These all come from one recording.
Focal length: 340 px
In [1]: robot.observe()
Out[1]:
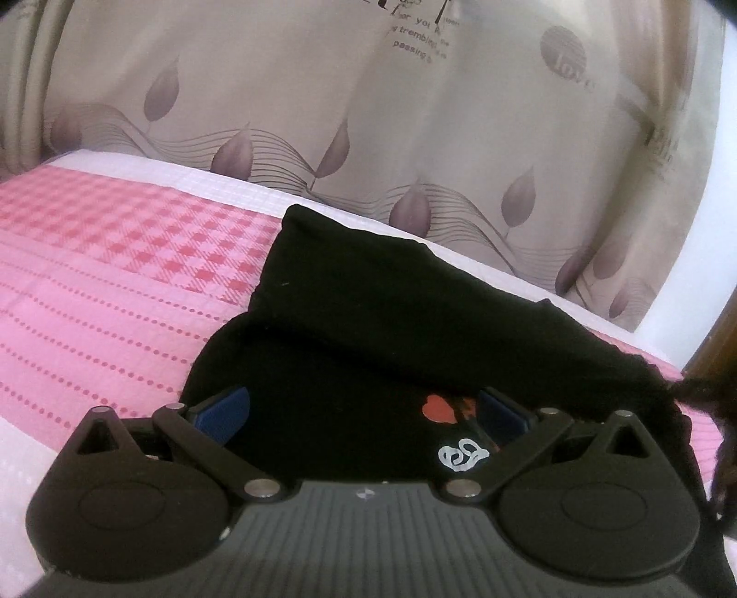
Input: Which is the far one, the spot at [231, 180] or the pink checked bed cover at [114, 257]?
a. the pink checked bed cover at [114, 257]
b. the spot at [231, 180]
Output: b
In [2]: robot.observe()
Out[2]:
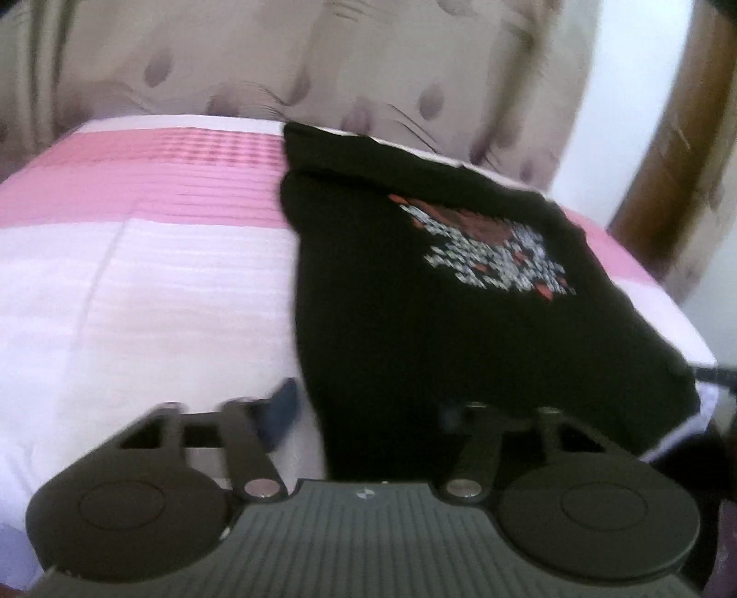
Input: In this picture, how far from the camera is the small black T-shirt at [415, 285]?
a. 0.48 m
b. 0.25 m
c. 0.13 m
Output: b
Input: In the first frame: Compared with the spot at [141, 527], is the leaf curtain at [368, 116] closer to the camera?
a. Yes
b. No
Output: b
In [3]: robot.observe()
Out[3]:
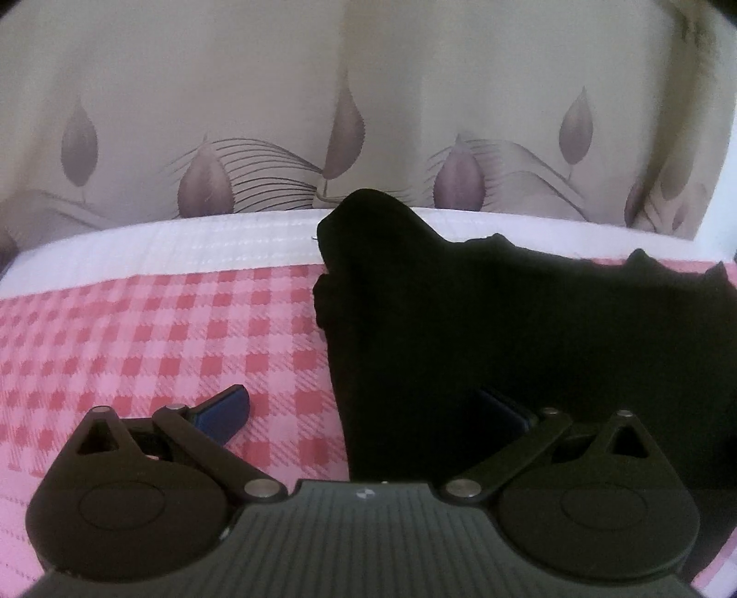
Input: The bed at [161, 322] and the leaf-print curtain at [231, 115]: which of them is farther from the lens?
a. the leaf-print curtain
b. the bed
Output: a
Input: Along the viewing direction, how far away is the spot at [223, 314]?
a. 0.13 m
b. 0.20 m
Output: b
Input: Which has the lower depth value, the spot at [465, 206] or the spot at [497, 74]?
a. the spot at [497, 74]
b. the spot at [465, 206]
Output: a
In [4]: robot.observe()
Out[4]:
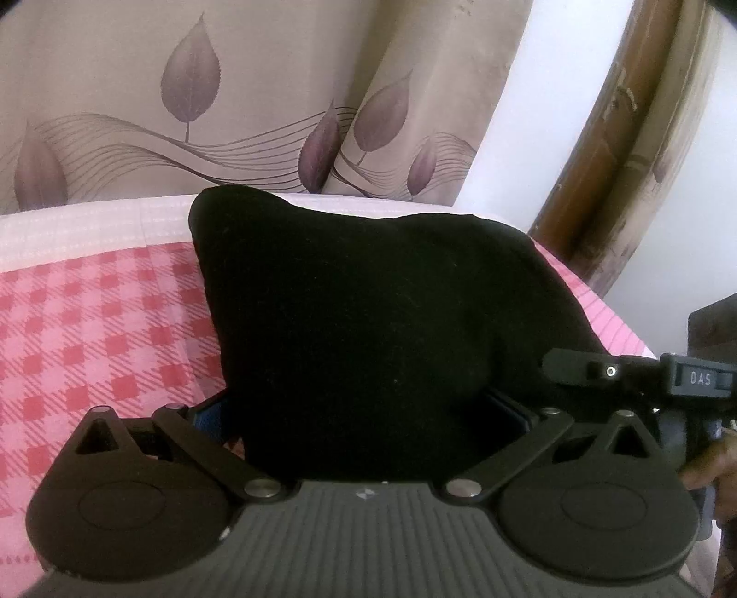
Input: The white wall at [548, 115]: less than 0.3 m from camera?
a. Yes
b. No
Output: b
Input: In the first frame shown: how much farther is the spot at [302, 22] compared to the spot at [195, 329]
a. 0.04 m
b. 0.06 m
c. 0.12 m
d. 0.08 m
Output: c
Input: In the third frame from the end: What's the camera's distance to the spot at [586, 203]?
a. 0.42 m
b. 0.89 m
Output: b
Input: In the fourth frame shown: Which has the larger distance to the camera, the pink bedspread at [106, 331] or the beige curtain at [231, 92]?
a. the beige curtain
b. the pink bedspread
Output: a
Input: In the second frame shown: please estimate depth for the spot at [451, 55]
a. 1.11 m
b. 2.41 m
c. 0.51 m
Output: c
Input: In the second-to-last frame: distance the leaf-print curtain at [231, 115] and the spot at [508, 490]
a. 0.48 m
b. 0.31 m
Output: b
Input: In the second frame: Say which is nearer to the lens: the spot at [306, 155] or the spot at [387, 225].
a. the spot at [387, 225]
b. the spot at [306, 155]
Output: a
